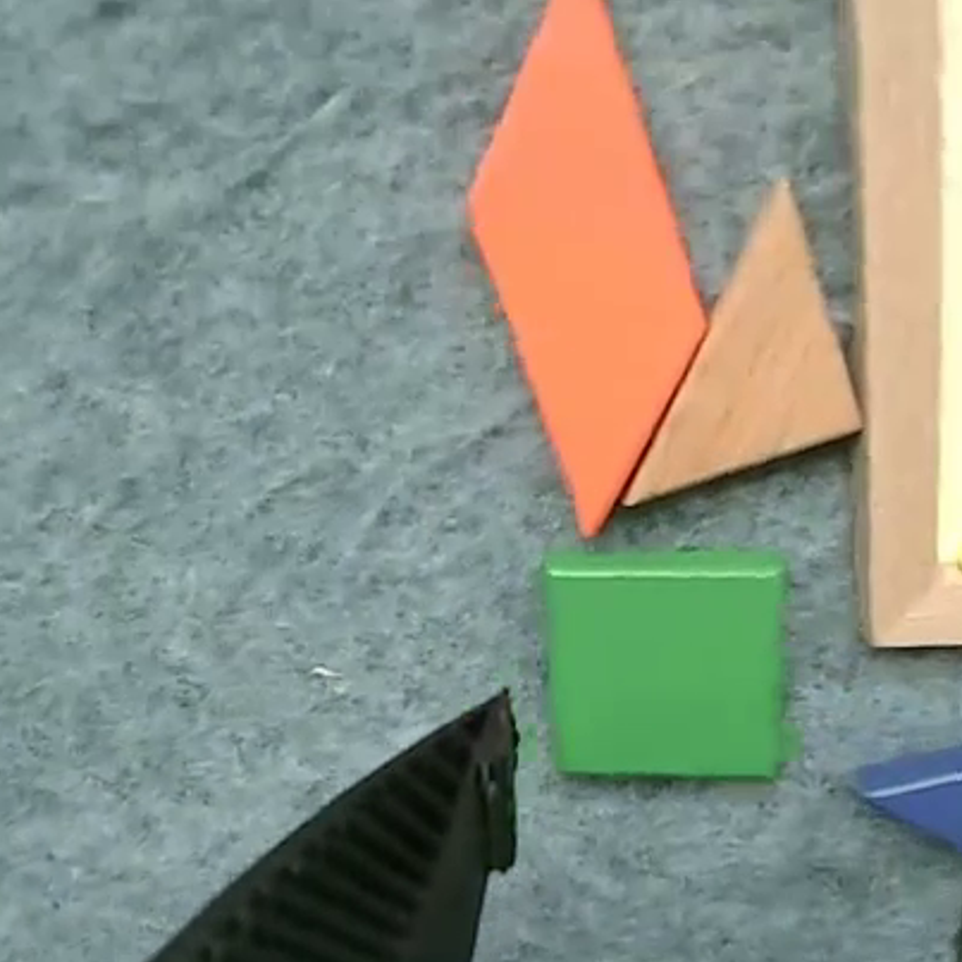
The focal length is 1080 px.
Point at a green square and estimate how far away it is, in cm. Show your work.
Location: (662, 662)
Endpoints: (547, 664), (784, 664)
Size in the image = 784 - 547 = 237 px
True size ~ 3.5 cm
Distance from the camera = focal length * true size / size in the image = 1080 * 3.5 / 237 = 15.9 cm
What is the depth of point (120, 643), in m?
0.17
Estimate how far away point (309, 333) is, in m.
0.15
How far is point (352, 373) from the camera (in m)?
0.16
